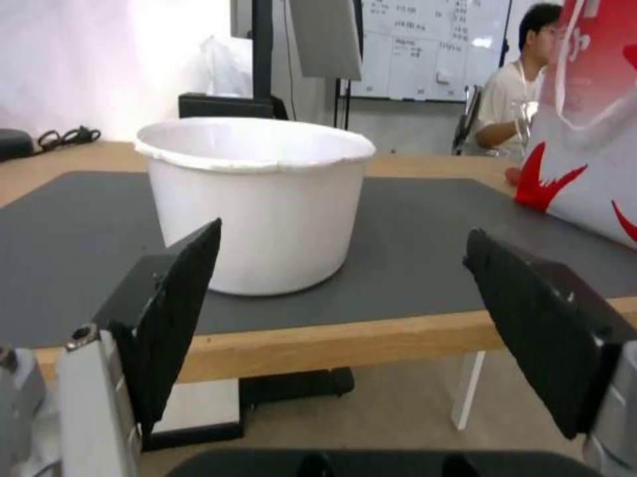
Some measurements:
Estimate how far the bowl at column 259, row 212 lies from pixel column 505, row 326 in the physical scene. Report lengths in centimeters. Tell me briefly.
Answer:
19.4cm or so.
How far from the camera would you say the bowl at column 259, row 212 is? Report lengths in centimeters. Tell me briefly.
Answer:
I'd estimate 26.1cm.
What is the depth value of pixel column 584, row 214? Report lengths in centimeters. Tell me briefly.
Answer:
I'd estimate 48.4cm.
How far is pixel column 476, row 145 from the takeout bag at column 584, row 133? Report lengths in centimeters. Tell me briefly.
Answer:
That's roughly 174.9cm.
